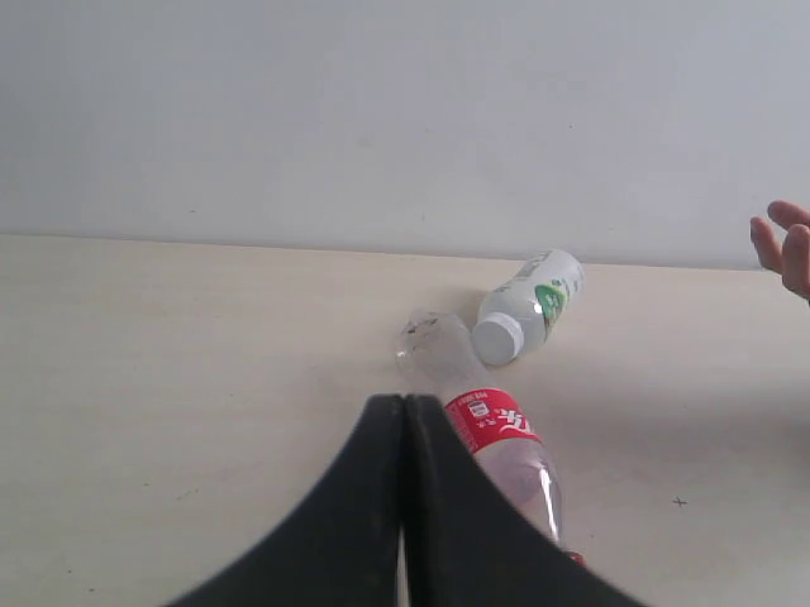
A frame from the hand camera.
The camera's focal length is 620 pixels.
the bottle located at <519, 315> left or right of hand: right
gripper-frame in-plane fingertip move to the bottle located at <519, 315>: 9.7 cm to the right, then 14.5 cm down
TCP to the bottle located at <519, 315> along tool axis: 38.1 cm
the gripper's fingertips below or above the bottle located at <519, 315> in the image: below
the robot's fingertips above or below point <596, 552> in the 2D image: above
